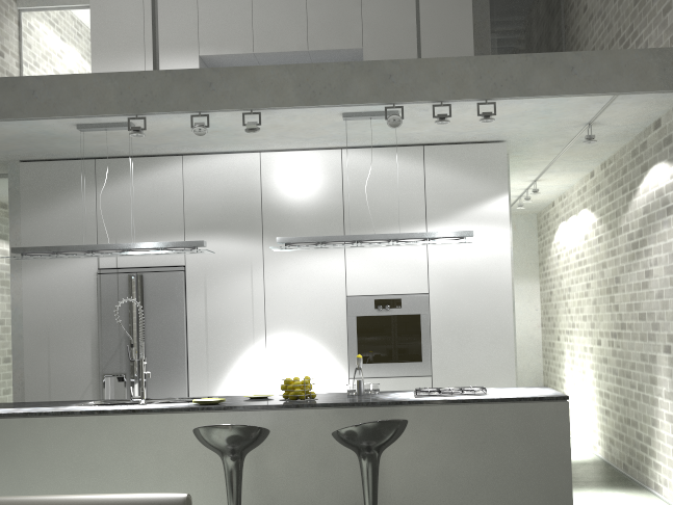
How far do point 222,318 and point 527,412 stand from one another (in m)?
3.07

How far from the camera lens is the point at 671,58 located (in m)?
6.30

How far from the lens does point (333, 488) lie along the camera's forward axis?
5838 mm

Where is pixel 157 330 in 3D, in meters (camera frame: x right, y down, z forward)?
(-1.52, 0.67, 7.88)

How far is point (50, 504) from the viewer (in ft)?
14.1

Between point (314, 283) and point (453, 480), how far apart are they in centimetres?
256

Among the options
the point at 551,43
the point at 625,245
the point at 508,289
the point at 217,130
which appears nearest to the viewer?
the point at 217,130

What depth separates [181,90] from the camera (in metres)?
6.52

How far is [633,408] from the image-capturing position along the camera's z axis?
26.5 ft

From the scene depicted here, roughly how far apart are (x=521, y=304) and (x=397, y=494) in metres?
7.92

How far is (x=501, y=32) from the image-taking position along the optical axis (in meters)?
10.9

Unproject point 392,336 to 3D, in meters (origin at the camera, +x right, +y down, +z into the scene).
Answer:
(0.48, 0.71, 7.77)

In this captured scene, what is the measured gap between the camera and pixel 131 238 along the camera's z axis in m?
8.00

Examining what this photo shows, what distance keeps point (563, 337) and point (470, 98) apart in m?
5.91

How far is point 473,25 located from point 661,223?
459 cm

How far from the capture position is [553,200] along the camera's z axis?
11.9 meters

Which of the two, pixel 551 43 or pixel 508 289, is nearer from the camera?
pixel 508 289

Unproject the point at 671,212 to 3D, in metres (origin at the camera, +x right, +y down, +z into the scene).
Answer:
(2.50, -0.30, 6.85)

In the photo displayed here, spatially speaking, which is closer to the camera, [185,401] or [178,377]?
[185,401]

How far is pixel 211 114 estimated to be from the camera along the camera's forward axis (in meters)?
6.62

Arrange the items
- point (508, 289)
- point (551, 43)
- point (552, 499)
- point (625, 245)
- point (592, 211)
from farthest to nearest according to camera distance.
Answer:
1. point (551, 43)
2. point (592, 211)
3. point (625, 245)
4. point (508, 289)
5. point (552, 499)

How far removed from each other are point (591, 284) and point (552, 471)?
436 centimetres
